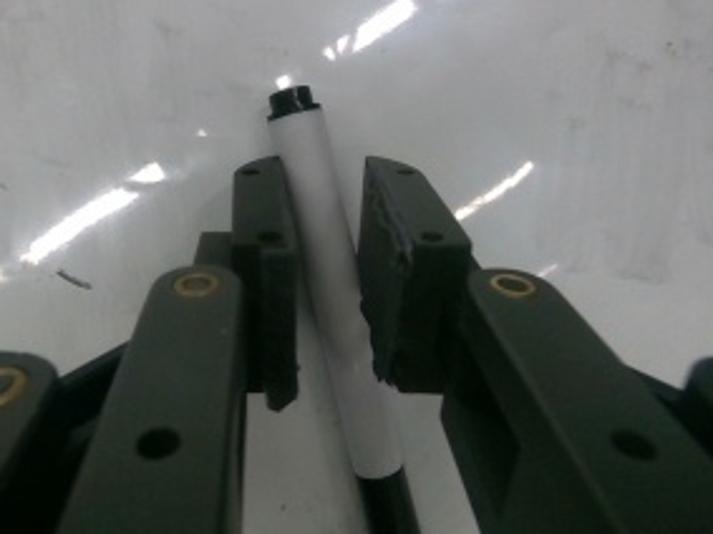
**Question:** I'm trying to figure out if the spot at x=643, y=132 or the spot at x=159, y=84 is closer to the camera. Which?
**Answer:** spot at x=159, y=84

**Question:** i need the depth for the spot at x=447, y=502
(in millimeters) Just the number.
**Answer:** 123

**Question:** Which one is deeper in the image, the spot at x=638, y=215 or the spot at x=89, y=283?
**Answer:** spot at x=638, y=215

**Question:** Let me know the depth of the spot at x=195, y=232. (in millimeters) Just the number.
**Answer:** 104

**Question:** Could you estimate how far the spot at x=517, y=28 is from the camera? (in millimeters) Just the number.
**Answer:** 116

**Question:** How far is the spot at x=517, y=28 located from the spot at x=638, y=215? (in millimeters) Just the number.
**Answer:** 49

